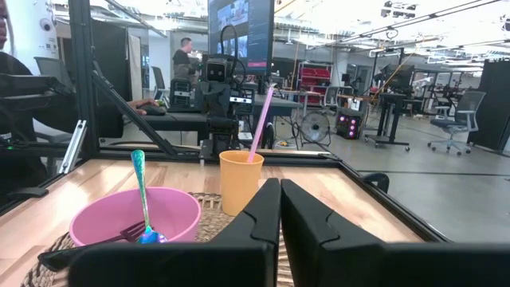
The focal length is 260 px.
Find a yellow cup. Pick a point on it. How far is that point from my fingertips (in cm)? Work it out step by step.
Where the fingertips would meet: at (281, 189), depth ≈ 10.9 cm
Yellow cup: at (240, 172), depth ≈ 43.7 cm
Ahead = object depth - fingertip depth = 43.7 - 10.9 = 32.8 cm
Right of the fingertips ≈ -3.8 cm
Down from the fingertips ≈ 2.8 cm
Distance = √(ahead² + right² + down²) = √(32.8² + (-3.8)² + 2.8²) = 33.1 cm
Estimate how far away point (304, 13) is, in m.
5.252
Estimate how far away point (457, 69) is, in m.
5.472
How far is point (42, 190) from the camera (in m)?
0.506
